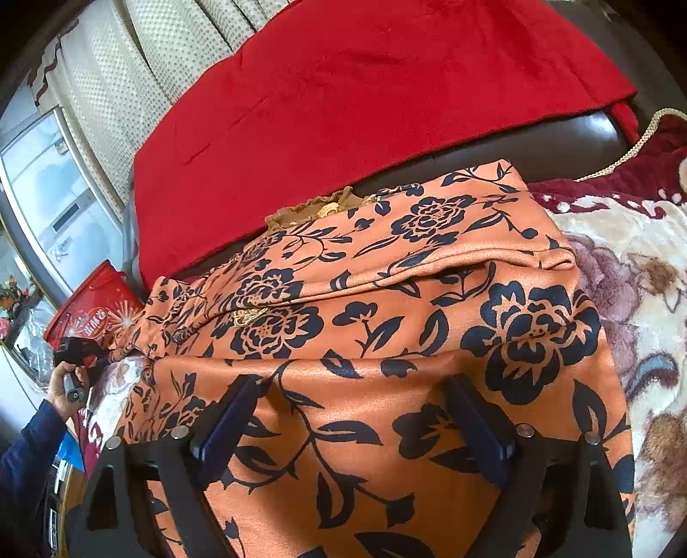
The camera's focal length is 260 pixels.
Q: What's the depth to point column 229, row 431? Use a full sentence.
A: Point column 229, row 431 lies at roughly 8.8 centimetres from the camera.
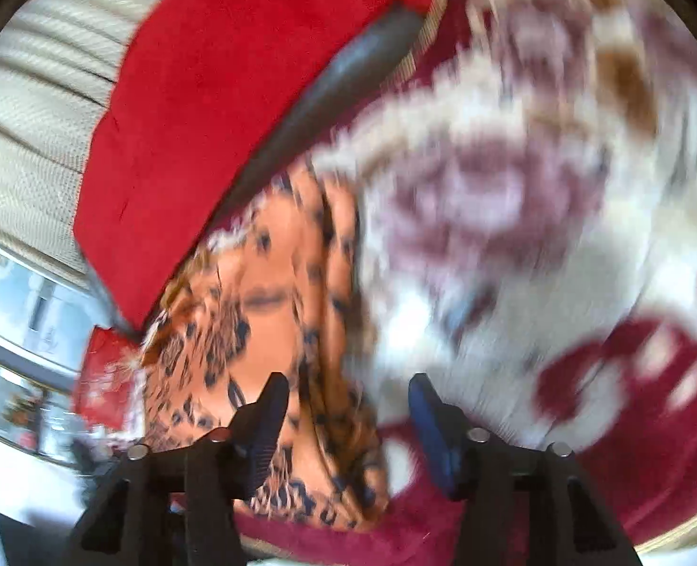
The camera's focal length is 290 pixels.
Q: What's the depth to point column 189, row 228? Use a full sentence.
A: Point column 189, row 228 lies at roughly 58.7 centimetres from the camera.
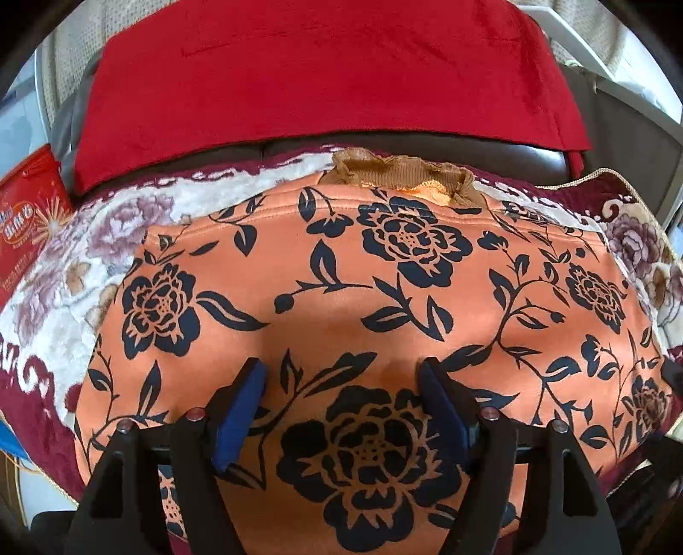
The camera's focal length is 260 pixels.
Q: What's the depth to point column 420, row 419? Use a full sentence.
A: Point column 420, row 419 lies at roughly 10.2 centimetres from the camera.
